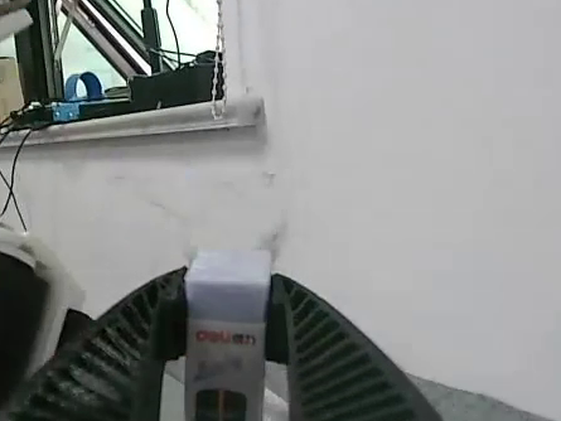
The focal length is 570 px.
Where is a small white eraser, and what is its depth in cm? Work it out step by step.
Position in the image: (227, 372)
Endpoints: (186, 359), (265, 361)
Apparent span = √((265 - 186)² + (361 - 359)²) = 79 px
Physical span ≈ 1.7 cm
Depth = focal length · physical span / apparent span = 570 · 1.7 / 79 = 12.3 cm
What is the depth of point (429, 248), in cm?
50.3
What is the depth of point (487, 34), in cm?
43.6
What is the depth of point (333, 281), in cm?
59.2
